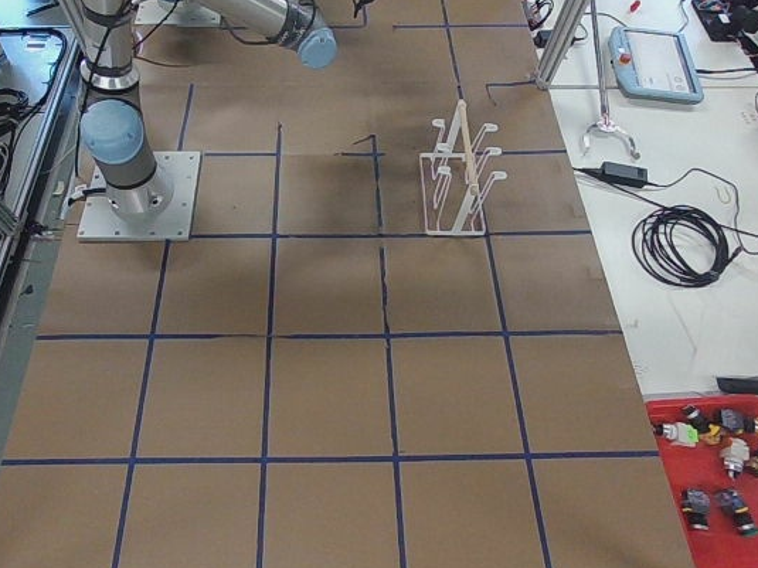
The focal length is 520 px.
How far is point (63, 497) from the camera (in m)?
0.916
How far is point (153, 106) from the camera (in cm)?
138.1
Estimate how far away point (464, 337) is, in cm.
105.4
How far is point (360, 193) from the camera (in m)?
1.237
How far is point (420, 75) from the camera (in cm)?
143.9
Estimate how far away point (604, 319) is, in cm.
106.8
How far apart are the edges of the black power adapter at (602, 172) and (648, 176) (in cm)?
11.9
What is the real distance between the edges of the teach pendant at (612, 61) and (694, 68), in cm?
22.6
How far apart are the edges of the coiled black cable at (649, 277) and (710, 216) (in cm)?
23.8
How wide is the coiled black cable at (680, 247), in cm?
20.2
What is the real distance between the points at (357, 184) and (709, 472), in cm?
90.9
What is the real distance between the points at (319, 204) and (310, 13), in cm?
41.4
